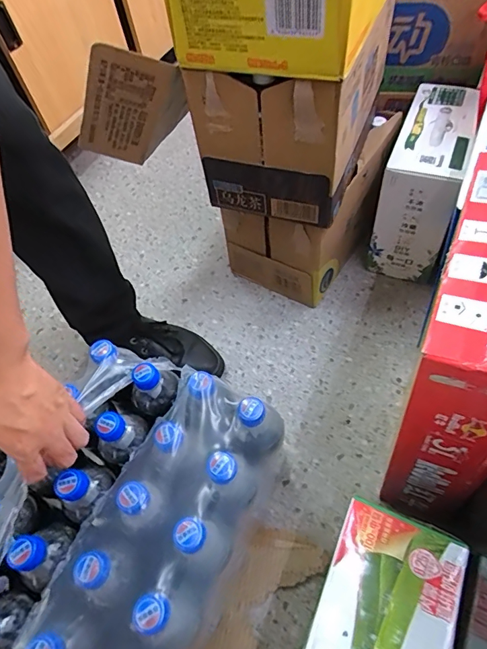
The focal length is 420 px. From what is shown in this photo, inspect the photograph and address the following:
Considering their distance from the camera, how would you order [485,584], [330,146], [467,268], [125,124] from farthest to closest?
[125,124] > [330,146] > [485,584] > [467,268]

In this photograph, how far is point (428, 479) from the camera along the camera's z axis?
0.49 metres

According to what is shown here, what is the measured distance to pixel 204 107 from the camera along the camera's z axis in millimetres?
548

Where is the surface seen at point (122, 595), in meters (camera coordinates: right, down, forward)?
(-0.119, 0.267, 0.420)

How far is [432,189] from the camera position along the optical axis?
66.1cm

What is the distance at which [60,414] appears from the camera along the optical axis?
39.8 cm

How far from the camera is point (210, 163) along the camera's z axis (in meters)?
0.62

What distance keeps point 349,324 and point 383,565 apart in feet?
1.51

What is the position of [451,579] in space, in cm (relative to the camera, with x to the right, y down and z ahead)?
(19.6, 24.1, 39.8)

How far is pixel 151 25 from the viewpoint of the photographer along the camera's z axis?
1.12 metres

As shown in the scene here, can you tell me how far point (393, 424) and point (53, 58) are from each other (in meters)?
1.07

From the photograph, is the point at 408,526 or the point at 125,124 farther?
the point at 125,124

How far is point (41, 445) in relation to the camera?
0.38 m

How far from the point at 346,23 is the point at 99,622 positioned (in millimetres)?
632

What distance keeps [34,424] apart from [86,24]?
1.03m

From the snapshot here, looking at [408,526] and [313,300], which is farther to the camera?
[313,300]

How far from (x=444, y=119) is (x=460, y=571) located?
0.68m

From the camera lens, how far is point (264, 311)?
32.90 inches

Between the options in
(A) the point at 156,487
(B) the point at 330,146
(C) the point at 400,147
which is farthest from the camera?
(C) the point at 400,147

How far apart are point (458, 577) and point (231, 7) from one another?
0.61 meters

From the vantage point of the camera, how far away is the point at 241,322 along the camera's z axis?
2.705ft

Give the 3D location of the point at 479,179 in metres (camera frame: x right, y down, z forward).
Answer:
(0.232, -0.143, 0.413)

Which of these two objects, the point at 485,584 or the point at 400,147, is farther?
the point at 400,147
